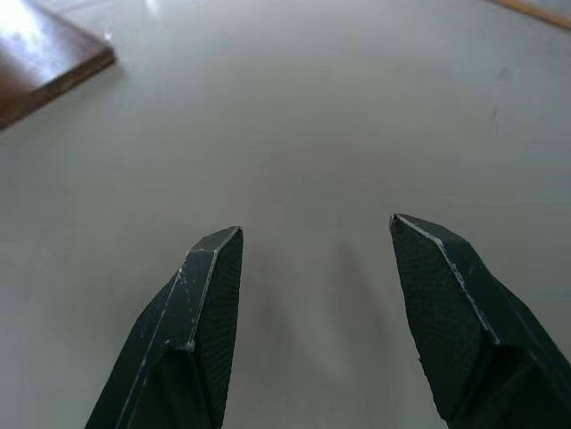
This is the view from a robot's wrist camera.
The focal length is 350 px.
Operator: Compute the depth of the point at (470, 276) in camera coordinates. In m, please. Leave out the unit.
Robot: 0.066
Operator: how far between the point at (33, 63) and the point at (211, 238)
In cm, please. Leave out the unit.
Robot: 14.2
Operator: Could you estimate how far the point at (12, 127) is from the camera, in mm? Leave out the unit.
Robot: 148
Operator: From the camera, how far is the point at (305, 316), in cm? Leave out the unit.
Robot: 10.7
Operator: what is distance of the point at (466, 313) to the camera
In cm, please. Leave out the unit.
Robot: 6.3
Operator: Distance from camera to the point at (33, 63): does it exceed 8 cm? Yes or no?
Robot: yes
